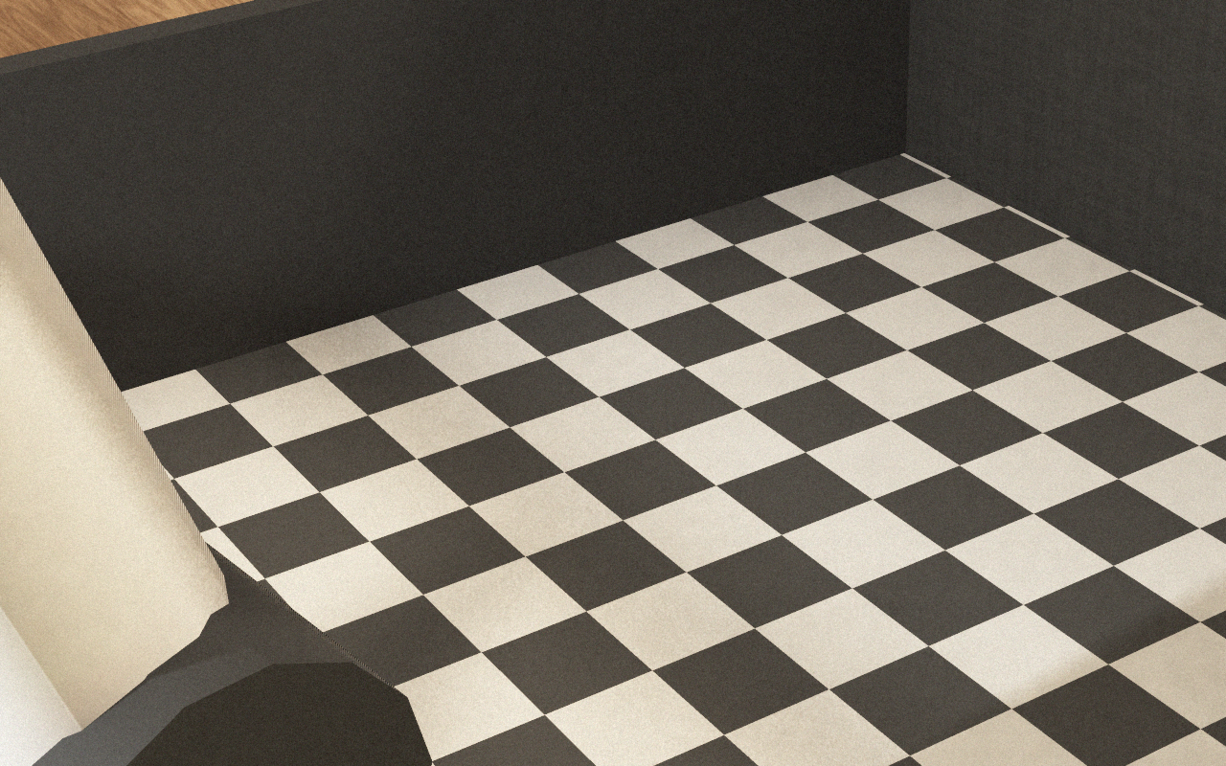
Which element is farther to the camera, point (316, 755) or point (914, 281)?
point (914, 281)

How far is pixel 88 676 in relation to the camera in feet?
1.54

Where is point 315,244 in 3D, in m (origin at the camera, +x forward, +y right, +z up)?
(1.101, -0.146, 0.068)

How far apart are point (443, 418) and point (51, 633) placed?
1.917ft

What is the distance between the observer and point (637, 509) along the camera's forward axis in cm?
96.7

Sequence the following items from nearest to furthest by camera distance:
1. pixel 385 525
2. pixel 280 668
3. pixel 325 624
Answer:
pixel 280 668, pixel 325 624, pixel 385 525

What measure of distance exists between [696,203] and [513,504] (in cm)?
30.3

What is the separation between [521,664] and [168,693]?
406mm

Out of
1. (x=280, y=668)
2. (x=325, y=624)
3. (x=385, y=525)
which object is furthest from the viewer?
(x=385, y=525)

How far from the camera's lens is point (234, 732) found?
18.88 inches

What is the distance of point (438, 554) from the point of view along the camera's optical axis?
942 mm

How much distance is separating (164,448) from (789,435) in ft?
0.94

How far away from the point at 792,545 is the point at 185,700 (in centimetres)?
49.7

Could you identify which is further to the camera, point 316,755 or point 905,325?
point 905,325

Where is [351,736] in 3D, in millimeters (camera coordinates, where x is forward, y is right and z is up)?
(503, -59, -79)

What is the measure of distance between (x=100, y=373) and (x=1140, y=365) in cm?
69.8

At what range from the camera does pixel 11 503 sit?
1.445ft

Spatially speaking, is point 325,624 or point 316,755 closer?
point 316,755

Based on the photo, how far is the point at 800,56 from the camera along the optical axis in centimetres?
122.0

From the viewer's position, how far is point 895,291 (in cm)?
113.9

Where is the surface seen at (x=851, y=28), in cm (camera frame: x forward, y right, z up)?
(123.2, 13.1, 19.5)

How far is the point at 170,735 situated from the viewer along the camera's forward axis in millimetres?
468

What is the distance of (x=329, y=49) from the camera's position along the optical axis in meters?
1.06
